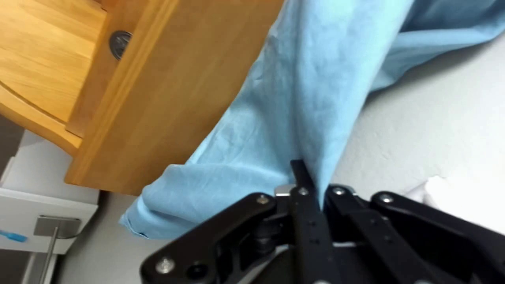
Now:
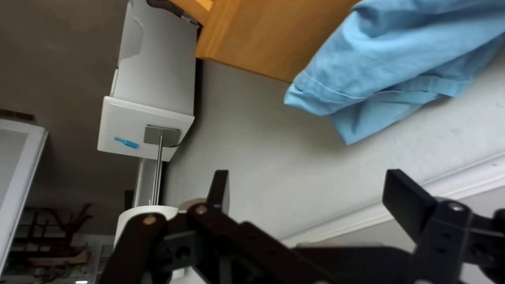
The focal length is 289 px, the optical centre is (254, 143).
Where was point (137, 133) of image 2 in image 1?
[26, 224]
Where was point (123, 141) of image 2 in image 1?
[6, 234]
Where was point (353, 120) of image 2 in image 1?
hidden
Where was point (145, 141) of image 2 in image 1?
[35, 233]
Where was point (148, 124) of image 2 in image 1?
[41, 215]
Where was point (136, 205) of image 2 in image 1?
out of view
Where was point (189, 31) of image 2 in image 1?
hidden
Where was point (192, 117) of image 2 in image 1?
[95, 206]
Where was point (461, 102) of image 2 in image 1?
hidden
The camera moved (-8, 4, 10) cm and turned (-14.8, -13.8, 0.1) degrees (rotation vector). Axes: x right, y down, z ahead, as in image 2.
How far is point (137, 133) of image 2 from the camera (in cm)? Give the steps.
In image 1: (26, 224)
Lens distortion: small
With the camera's turn undone = (26, 224) rotated by (14.8, 13.8, -0.1) degrees = (128, 142)
Disparity in x = 128 - 137 = -9 px, too small to triangulate
Estimated depth ≈ 123.8 cm
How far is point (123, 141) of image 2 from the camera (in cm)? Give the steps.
In image 1: (6, 234)
Lens distortion: small
With the camera's turn undone = (6, 234) rotated by (14.8, 13.8, -0.1) degrees = (115, 149)
Disparity in x = 115 - 123 = -8 px, too small to triangulate
Estimated depth ≈ 128.4 cm
